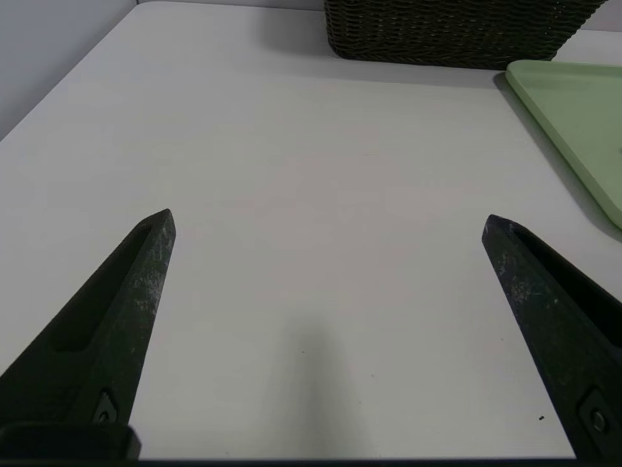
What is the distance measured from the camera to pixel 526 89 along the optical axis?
414 millimetres

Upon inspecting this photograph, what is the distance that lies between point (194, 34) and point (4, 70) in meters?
0.208

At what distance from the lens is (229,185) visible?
0.278 metres

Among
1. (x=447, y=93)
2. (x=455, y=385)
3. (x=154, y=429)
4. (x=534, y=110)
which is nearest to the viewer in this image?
(x=154, y=429)

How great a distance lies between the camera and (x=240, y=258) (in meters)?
0.232

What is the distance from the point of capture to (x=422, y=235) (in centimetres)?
25.6

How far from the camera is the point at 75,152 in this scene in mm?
293

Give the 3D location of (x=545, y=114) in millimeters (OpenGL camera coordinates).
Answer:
(196, 99, -354)

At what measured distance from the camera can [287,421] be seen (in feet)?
0.559

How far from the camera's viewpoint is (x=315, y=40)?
0.479m

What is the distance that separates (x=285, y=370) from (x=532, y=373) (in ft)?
0.375

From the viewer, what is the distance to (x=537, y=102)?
394 millimetres

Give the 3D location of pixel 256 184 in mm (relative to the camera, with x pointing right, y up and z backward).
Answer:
(-37, 33, -281)

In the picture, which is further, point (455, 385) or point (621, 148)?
point (621, 148)

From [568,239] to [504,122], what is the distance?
144mm

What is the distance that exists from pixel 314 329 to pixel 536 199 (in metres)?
0.190

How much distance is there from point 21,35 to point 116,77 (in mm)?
78

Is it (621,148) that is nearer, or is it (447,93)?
(621,148)

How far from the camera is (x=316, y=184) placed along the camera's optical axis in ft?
0.936

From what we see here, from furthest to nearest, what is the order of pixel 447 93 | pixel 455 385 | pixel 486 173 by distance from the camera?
pixel 447 93, pixel 486 173, pixel 455 385

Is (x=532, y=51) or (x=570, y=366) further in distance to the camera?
(x=532, y=51)

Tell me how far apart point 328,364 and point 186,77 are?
1.029 feet

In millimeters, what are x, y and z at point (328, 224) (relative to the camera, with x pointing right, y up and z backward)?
(11, 5, -257)
